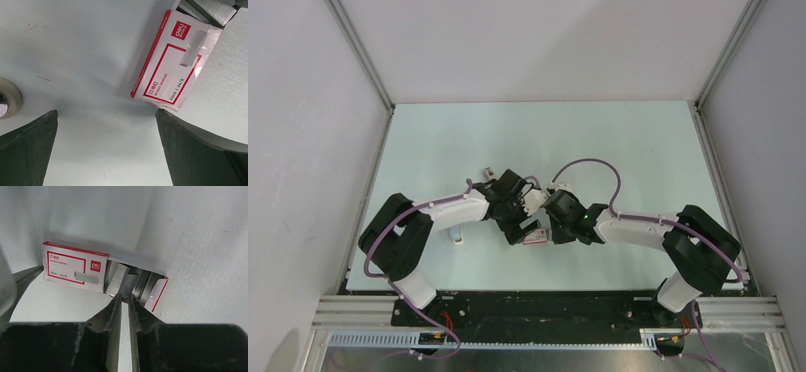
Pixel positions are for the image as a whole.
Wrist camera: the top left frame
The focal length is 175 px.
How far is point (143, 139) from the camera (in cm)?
16.4
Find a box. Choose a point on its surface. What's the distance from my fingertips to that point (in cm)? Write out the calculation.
Where the fingertips would meet: at (108, 106), depth ≈ 14.9 cm
Box: at (174, 66), depth ≈ 12.4 cm
Forward = object depth - fingertip depth = 12.4 - 14.9 = -2.5 cm
Right of the fingertips ≈ 4.7 cm
Down from the fingertips ≈ -3.1 cm
Distance = √(forward² + right² + down²) = √((-2.5)² + 4.7² + (-3.1)²) = 6.2 cm
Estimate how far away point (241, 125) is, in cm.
15.7
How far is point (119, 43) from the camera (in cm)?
12.6
